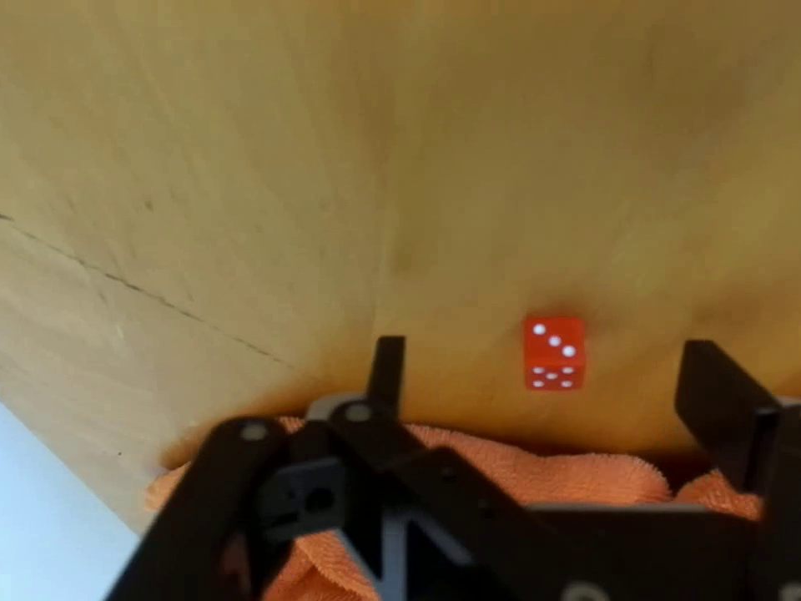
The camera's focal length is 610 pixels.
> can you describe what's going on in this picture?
a red die with white dots sits on a wooden surface, between the dark fingers of a gripper. an orange cloth is bunched up along the bottom, partly behind the gripper. there's a thin dark crack or line in the wood on the left, and a pale blue-white area in the bottom left corner.
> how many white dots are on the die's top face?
three dots
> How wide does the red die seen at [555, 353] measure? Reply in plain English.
It's about 1.7 centimetres across.
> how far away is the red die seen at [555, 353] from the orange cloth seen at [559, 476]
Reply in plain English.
I get 7.4 centimetres.
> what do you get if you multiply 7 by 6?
7 times 6 is 42.
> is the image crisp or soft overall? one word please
soft
